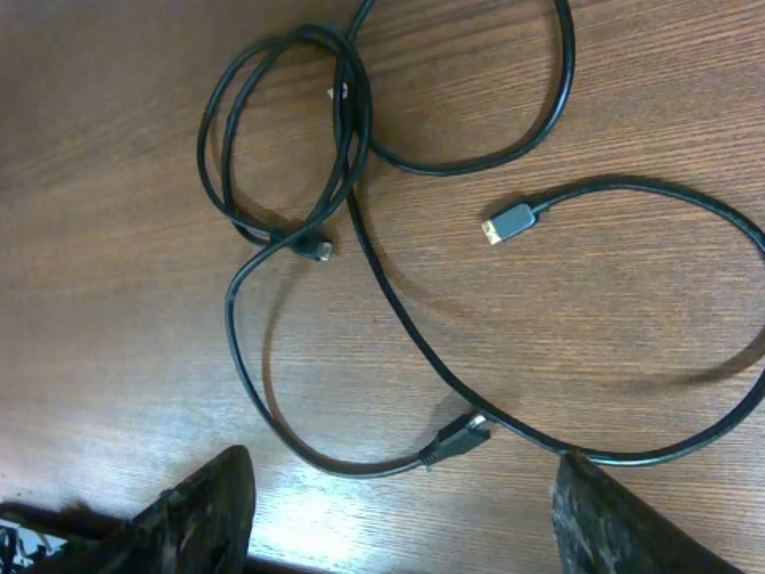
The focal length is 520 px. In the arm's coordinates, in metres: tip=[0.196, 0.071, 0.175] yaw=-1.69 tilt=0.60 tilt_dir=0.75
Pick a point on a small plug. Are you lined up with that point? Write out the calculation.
Small plug: at (517, 217)
Spot straight below the gripper: (582, 339)
Gap right in the picture ≈ -0.033 m
Gap up in the picture ≈ 0.062 m
Picture right, in the arm's axes = (cos(yaw), sin(yaw)) = (cos(-1.69), sin(-1.69)) = (-0.119, -0.993)
Picture up, in the arm's axes = (-sin(yaw), cos(yaw)) = (0.993, -0.119)
Move = gap right × picture right + gap up × picture up = -0.033 × (-0.119, -0.993) + 0.062 × (0.993, -0.119) = (0.065, 0.025) m
Target = tip + move = (0.196, 0.071) + (0.065, 0.025) = (0.261, 0.096) m
Distance to move = √(0.065² + 0.025²) = 0.070 m
Lined up (within 0.02 m)? 0.070 ≥ 0.02, so no
